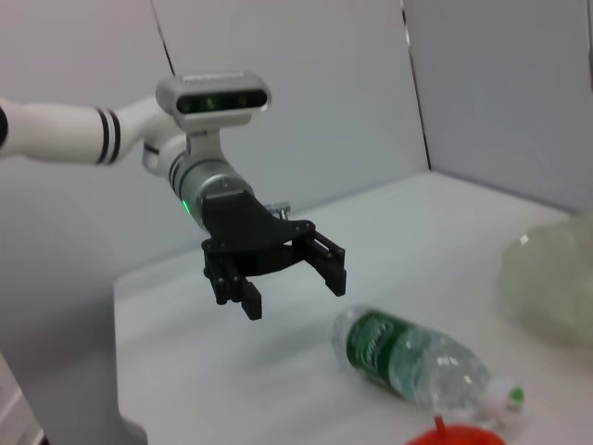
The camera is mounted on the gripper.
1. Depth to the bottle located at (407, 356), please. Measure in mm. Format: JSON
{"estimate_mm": 460}
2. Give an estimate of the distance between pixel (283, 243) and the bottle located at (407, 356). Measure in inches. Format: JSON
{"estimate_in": 5.4}
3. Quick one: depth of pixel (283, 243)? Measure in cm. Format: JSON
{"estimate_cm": 46.7}
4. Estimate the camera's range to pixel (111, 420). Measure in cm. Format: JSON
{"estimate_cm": 99.5}
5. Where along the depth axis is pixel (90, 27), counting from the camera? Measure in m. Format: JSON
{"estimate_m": 0.817}
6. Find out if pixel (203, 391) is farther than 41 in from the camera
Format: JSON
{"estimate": false}
